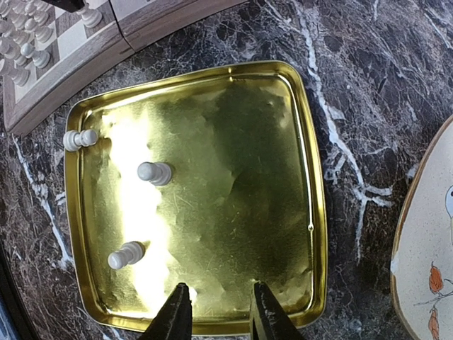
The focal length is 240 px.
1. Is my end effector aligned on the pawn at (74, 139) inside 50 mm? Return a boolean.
false
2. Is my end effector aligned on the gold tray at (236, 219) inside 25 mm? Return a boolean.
true
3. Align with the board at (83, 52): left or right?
left
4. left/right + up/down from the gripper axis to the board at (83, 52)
left by 107 mm / up by 104 mm
